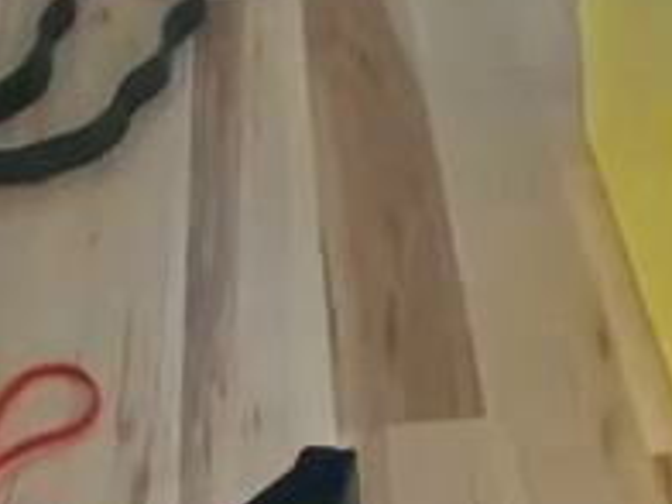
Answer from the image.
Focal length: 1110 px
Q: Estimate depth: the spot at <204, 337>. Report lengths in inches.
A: 13.6 in
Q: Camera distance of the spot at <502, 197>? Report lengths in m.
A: 0.384 m
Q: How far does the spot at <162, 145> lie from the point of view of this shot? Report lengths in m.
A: 0.411 m
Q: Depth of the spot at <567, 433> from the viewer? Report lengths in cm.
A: 31.2 cm
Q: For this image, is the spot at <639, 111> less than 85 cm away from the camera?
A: yep
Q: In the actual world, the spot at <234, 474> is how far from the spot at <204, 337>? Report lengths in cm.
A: 5.2 cm
